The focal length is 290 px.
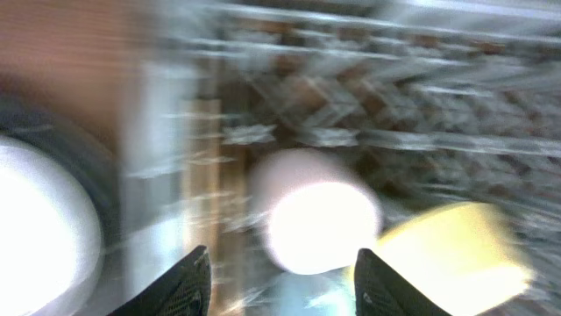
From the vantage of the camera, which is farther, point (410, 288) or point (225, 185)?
point (225, 185)

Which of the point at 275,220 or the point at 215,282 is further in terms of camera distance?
the point at 215,282

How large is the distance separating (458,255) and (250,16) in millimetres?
229

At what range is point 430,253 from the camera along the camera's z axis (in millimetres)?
181

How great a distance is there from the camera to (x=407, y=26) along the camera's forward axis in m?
0.234

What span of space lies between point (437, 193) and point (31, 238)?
1.211 feet

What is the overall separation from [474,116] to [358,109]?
0.362 ft

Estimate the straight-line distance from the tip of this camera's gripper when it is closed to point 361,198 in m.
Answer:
0.083

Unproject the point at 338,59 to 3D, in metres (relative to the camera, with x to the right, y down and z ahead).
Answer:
(0.052, -0.084, 0.243)

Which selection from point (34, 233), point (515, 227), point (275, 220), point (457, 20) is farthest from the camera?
point (515, 227)

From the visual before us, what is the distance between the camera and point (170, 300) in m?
0.065

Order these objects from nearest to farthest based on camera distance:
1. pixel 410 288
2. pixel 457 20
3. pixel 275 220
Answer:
1. pixel 410 288
2. pixel 275 220
3. pixel 457 20

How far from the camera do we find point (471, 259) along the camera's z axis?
178 mm

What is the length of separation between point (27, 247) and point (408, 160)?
1.145 feet

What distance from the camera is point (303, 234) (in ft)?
0.531

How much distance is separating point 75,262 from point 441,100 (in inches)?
14.15

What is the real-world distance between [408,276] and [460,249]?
0.120ft

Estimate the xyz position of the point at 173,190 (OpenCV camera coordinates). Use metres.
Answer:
(-0.095, 0.030, 0.256)

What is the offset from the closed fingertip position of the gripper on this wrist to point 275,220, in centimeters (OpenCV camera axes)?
(-0.1, 0.3, 7.6)

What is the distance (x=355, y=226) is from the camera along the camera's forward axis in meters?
0.163

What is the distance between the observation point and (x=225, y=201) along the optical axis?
0.251 metres

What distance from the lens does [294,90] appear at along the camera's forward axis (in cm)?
24.7

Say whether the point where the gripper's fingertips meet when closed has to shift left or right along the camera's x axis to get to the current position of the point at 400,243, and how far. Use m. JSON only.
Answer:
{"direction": "right", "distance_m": 0.081}

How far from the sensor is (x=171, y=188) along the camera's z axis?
0.840 feet

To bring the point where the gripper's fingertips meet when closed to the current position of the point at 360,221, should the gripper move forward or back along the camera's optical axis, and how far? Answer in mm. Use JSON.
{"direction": "forward", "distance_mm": 68}

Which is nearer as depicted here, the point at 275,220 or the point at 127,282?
the point at 275,220

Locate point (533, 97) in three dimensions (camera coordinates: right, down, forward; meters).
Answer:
(0.239, -0.056, 0.264)
